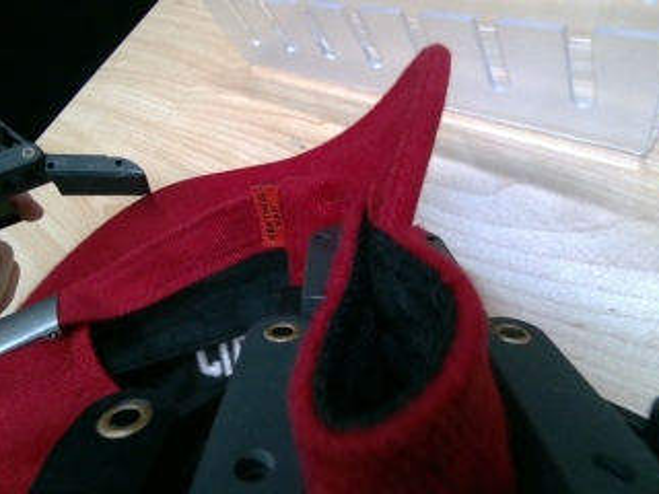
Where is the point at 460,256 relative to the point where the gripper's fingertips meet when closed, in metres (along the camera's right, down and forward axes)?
(0.053, -0.002, 0.102)

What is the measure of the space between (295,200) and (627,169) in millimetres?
152

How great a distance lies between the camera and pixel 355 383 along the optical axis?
7.3cm

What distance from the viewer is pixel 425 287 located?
0.259ft

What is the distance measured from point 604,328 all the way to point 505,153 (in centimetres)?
9.9

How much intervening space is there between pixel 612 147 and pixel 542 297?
0.080 metres

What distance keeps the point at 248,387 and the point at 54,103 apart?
67.2 centimetres

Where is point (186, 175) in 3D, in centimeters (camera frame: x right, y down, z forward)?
(-10.7, -5.3, 33.6)

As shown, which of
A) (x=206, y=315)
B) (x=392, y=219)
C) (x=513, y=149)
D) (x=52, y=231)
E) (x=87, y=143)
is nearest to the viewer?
(x=392, y=219)

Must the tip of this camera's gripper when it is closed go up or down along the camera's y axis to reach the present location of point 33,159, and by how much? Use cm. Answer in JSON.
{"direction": "up", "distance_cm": 4.2}

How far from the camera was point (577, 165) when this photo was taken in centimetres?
21.0

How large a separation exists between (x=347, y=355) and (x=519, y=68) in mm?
176

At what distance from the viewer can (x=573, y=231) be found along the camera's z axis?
0.646 ft

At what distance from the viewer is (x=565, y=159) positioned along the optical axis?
8.41 inches

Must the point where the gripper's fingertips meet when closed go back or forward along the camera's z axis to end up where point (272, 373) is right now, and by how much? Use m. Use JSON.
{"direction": "back", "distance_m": 0.045}

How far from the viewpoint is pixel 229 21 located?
12.75 inches

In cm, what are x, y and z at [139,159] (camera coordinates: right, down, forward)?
(-15.8, -7.3, 37.3)

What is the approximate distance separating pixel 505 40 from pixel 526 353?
0.162m

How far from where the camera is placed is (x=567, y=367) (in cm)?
6.8

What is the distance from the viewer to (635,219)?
0.188 m

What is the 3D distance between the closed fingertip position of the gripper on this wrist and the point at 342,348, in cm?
4.0

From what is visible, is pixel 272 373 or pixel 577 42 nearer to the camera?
pixel 272 373

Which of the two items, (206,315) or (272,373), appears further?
(206,315)

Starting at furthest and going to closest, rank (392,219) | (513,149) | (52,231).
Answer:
(52,231), (513,149), (392,219)

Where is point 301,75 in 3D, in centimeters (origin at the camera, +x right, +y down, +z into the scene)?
(-2.0, -12.7, 33.1)

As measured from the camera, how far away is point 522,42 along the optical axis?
0.183 metres

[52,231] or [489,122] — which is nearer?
[489,122]
